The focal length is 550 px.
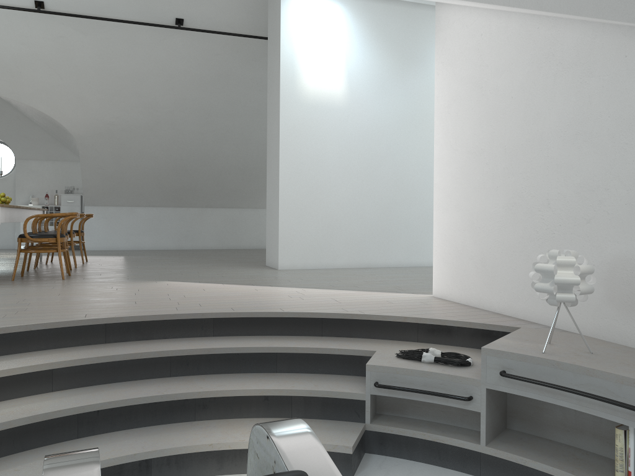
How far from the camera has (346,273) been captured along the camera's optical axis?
687 cm

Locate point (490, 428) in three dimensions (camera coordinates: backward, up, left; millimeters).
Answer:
(-2963, -1117, -934)

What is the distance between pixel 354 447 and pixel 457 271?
2.01 metres

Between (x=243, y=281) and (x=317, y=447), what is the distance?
4196 mm

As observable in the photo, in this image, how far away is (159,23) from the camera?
323 inches

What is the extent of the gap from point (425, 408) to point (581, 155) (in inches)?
69.8

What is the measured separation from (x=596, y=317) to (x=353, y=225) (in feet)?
15.3

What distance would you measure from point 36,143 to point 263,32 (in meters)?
5.72

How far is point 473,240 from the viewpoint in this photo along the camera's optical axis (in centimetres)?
431

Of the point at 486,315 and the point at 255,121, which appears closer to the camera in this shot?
the point at 486,315

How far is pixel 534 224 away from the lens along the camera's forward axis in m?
3.66

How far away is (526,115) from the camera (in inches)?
148

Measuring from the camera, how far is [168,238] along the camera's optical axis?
464 inches

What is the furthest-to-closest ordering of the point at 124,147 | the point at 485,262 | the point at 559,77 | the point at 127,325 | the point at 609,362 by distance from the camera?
the point at 124,147, the point at 485,262, the point at 127,325, the point at 559,77, the point at 609,362

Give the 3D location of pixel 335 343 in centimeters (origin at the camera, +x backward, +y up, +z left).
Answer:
(-374, -83, -12)

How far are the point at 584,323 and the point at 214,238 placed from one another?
9.65 meters

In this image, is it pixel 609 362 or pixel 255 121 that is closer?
pixel 609 362

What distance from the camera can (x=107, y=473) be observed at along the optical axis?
107 inches

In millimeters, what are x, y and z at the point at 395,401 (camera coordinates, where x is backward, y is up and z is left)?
(-3345, -1098, -477)

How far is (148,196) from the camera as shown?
11362 millimetres

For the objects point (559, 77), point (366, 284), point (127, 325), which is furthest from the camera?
point (366, 284)

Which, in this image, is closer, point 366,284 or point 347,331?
point 347,331

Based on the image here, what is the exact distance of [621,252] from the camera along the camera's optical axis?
3014mm
